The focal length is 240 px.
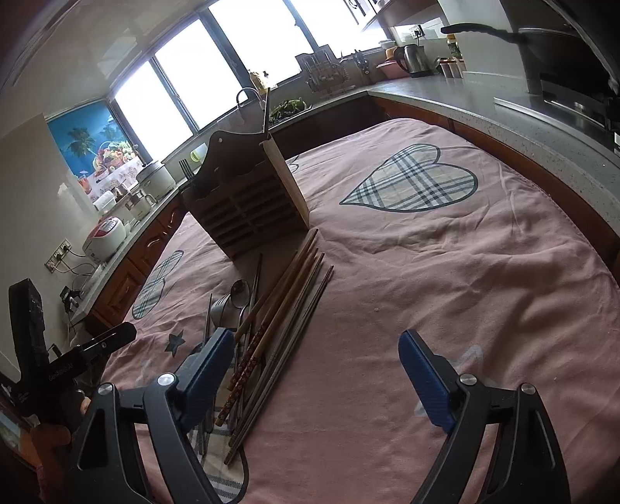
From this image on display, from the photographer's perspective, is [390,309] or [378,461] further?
[390,309]

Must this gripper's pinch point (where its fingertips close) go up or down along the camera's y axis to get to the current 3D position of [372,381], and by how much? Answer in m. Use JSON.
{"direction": "down", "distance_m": 0.046}

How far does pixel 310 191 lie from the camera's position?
417 millimetres

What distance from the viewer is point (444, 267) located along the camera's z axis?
0.586 ft

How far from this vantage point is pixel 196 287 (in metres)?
0.364

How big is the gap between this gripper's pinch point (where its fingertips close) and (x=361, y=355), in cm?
6.3

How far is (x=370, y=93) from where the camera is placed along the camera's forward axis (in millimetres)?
1009

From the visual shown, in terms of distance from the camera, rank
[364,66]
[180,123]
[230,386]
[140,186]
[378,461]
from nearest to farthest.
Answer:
[378,461]
[230,386]
[364,66]
[140,186]
[180,123]

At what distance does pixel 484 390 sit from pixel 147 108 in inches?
111.65

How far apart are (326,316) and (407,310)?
0.072 meters

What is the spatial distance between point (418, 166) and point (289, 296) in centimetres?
26.7

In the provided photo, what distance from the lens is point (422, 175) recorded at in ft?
0.969

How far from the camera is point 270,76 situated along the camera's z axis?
4.879ft

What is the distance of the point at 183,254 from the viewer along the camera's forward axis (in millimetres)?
502

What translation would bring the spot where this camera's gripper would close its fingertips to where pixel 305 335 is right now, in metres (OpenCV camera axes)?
(-0.010, 0.026, 0.079)

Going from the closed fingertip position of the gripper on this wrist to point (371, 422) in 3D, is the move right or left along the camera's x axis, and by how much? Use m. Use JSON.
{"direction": "right", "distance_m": 0.037}

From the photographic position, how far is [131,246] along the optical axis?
1009 mm

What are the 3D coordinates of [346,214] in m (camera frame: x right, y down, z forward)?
(0.042, -0.070, 0.318)

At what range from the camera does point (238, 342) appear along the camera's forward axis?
0.238 meters

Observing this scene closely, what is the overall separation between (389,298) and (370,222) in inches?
4.78

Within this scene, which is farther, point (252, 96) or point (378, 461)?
point (252, 96)

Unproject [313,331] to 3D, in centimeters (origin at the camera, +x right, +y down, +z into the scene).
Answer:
(-0.2, 5.8, 20.6)

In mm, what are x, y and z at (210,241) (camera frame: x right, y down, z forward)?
(-221, -52, 469)

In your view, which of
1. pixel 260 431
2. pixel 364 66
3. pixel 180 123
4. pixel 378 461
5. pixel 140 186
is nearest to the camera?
pixel 378 461

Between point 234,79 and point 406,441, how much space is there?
93.29 inches

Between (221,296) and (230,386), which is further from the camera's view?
(221,296)

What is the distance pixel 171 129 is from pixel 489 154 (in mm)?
2562
